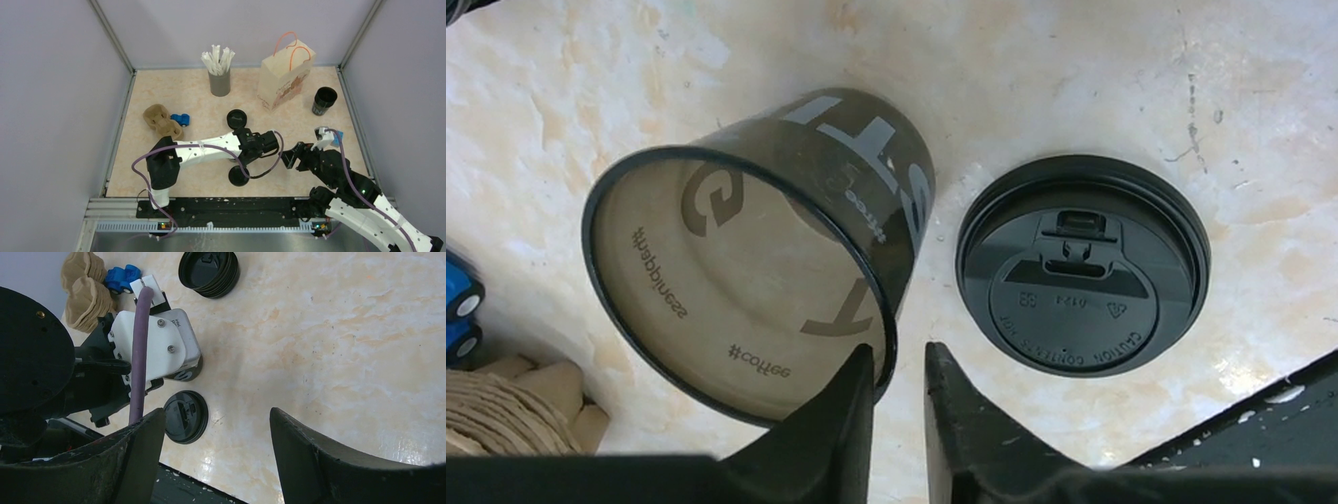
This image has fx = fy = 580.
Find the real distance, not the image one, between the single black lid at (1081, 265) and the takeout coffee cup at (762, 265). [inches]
I get 4.4 in.
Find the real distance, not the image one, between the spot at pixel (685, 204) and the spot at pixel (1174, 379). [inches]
I get 7.7 in.
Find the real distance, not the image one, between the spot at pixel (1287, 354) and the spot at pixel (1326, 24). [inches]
I get 4.5 in.
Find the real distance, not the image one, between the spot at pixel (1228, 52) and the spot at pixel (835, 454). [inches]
I get 6.3 in.
